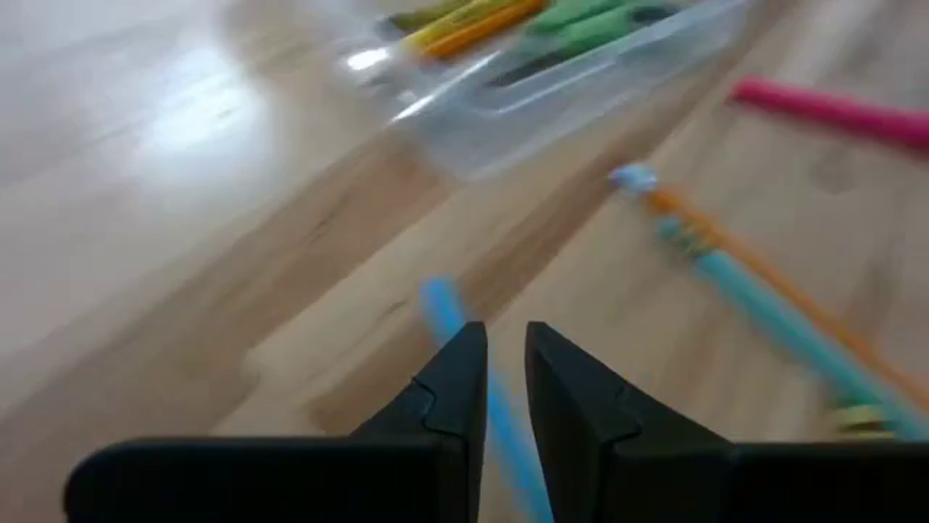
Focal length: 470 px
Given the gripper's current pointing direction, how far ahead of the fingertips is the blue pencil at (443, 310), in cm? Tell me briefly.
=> Looks like 3.7 cm.
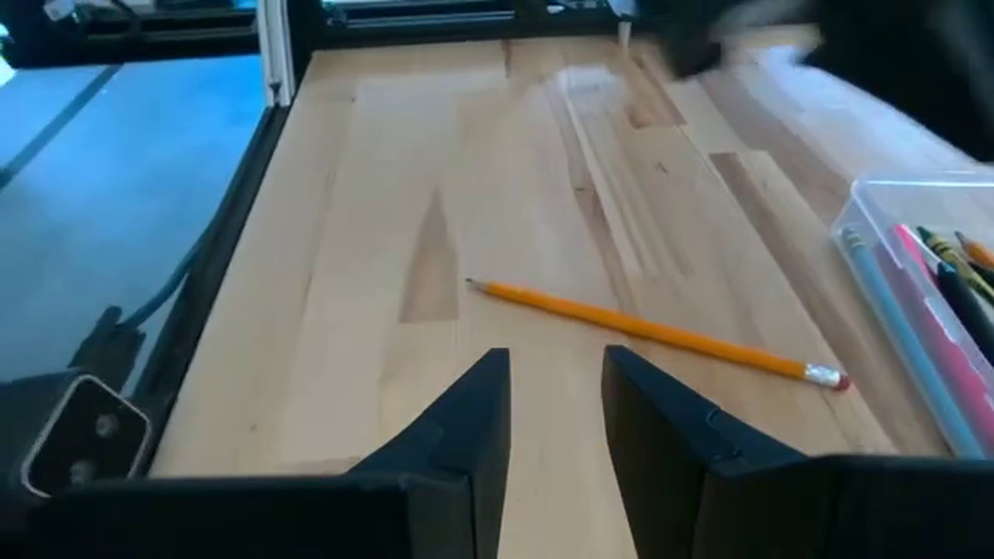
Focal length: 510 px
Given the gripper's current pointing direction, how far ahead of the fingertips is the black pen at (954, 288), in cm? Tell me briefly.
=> Looks like 14.9 cm.
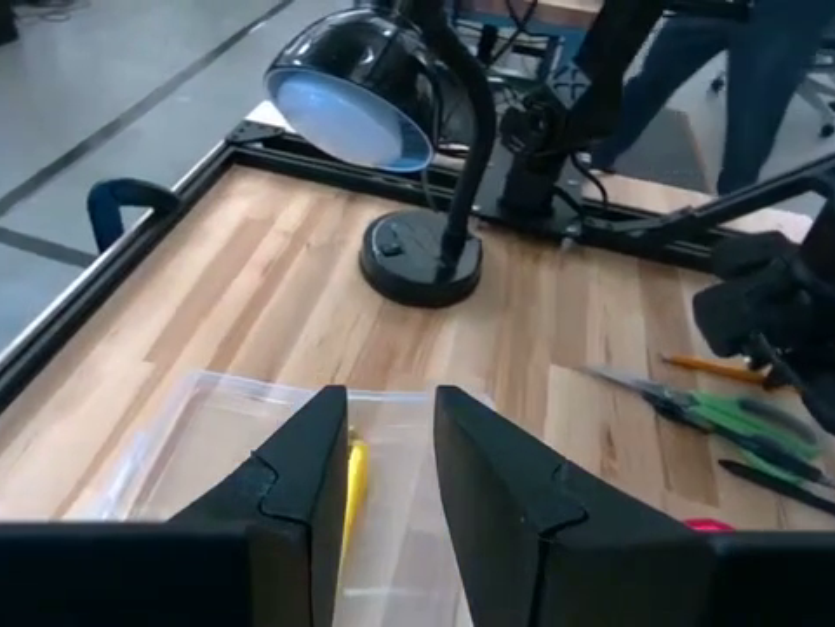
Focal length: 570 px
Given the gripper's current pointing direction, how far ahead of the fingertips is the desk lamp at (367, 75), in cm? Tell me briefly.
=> Looks like 27.8 cm.
